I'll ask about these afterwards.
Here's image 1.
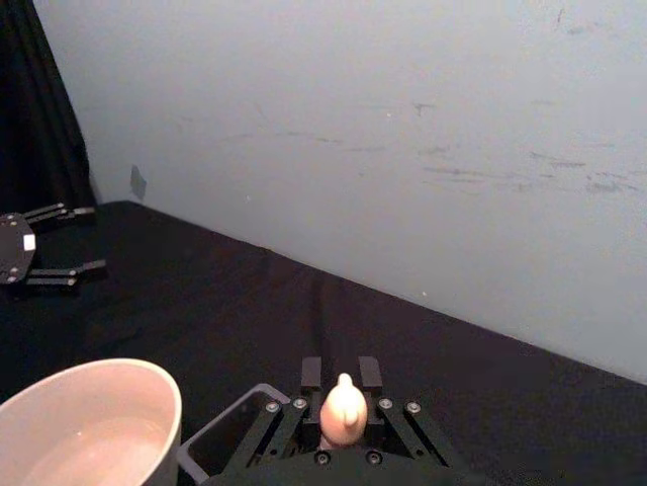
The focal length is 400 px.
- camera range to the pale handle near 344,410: 13cm
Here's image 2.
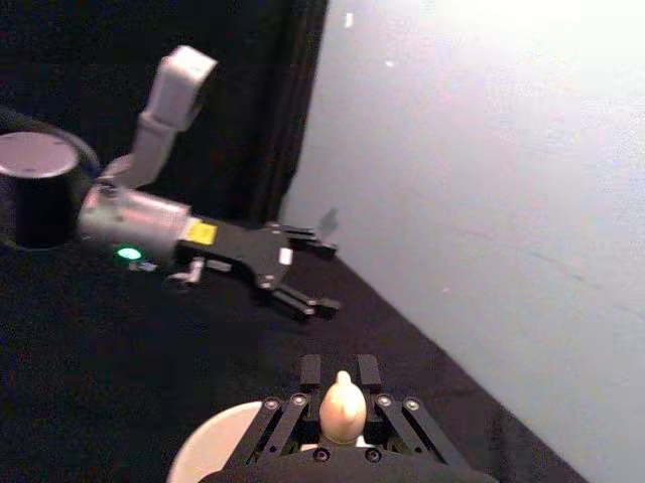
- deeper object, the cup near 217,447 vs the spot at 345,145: The spot at 345,145
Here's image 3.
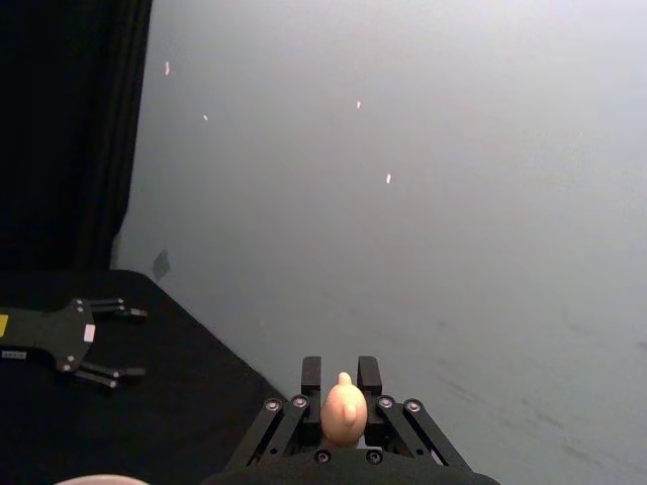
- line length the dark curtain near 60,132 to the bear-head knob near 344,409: 98cm
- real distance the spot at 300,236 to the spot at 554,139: 35cm
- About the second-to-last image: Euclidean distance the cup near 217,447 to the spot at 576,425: 37cm
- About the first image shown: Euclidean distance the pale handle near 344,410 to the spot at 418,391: 25cm
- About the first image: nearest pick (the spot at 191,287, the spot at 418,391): The spot at 418,391
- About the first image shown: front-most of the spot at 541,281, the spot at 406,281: The spot at 541,281
